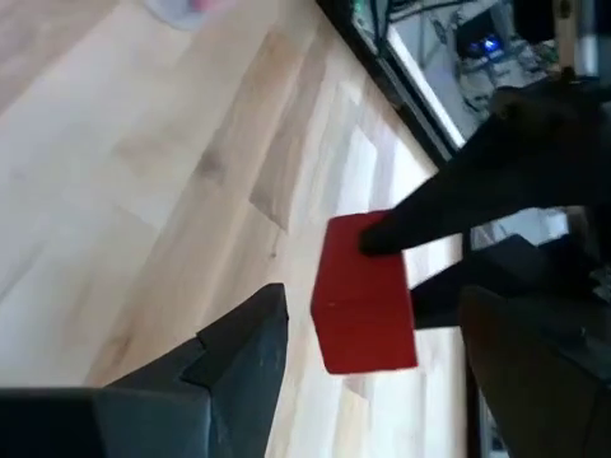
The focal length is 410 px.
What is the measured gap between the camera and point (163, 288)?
228 mm

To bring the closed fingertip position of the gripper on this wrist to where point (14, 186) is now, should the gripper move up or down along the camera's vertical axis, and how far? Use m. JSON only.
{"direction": "up", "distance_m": 0.037}

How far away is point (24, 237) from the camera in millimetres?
187

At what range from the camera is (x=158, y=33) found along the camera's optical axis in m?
0.28

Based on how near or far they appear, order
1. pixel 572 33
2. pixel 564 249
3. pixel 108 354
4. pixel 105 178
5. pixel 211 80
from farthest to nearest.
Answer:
pixel 211 80, pixel 105 178, pixel 108 354, pixel 564 249, pixel 572 33

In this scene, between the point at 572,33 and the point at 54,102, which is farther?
the point at 54,102

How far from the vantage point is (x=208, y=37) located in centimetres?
31.2

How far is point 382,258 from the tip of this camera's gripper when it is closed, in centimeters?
3.6

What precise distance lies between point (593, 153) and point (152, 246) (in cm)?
20.5

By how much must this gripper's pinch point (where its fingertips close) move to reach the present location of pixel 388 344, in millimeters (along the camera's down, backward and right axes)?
(17, -22, 6)

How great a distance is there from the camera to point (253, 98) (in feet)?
1.09

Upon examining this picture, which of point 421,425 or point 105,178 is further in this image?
point 421,425

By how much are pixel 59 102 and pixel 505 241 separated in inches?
8.90

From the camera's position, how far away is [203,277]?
0.815ft

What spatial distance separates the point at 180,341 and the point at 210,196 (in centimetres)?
9.2

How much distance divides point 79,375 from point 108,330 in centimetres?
2.3

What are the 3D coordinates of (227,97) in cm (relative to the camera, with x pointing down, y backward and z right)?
(-9.6, -30.9, -5.6)

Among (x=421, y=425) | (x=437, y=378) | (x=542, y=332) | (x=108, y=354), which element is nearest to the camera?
(x=542, y=332)

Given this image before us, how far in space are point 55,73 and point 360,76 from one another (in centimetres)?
36.0

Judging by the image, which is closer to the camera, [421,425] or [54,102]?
[54,102]

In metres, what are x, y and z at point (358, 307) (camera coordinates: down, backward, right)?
(0.024, -0.125, 0.016)

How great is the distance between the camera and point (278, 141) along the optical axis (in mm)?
340

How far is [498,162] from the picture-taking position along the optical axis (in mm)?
140

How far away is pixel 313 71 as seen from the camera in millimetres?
417

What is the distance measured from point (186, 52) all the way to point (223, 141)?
2.57 inches

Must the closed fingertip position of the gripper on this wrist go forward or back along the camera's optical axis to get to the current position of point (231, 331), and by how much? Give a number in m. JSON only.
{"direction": "back", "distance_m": 0.028}

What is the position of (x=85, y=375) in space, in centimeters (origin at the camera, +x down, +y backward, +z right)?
(6.4, -18.9, -9.6)
